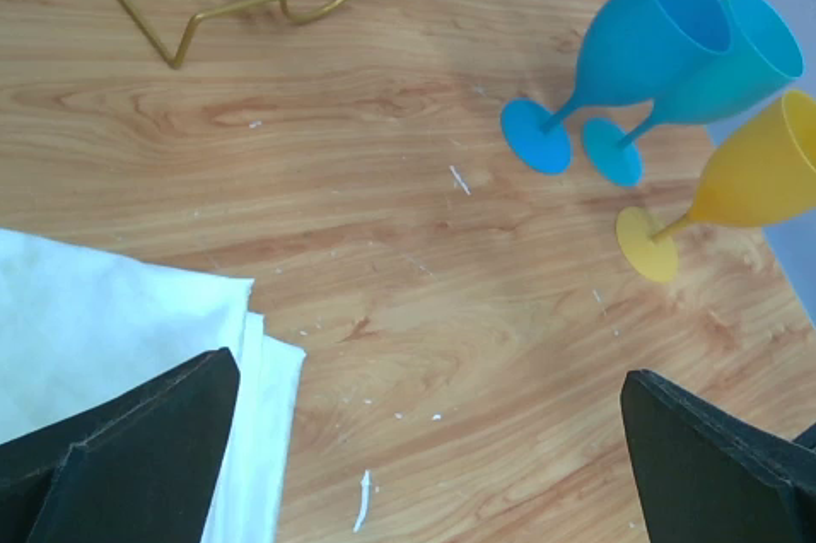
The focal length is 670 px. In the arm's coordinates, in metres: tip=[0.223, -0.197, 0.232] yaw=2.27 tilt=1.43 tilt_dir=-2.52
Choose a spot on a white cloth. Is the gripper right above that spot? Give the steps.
White cloth: at (7, 332)
Where the gripper would land: (199, 532)
Offset right in the image ≈ -0.103 m
Offset up in the image ≈ 0.071 m
Image right, in the arm's axes = (cos(yaw), sin(yaw)) = (cos(2.27), sin(2.27)) = (-0.644, 0.765)
Image up, in the arm's axes = (-sin(yaw), cos(yaw)) = (-0.765, -0.644)
Move = offset right × image right + offset up × image up = -0.103 × (-0.644, 0.765) + 0.071 × (-0.765, -0.644) = (0.012, -0.125) m
Target = tip + move = (0.223, -0.197) + (0.012, -0.125) = (0.235, -0.322) m
Distance to move = √(0.012² + (-0.125)²) = 0.126 m
Lined up (within 0.02 m)? 0.126 ≥ 0.02, so no
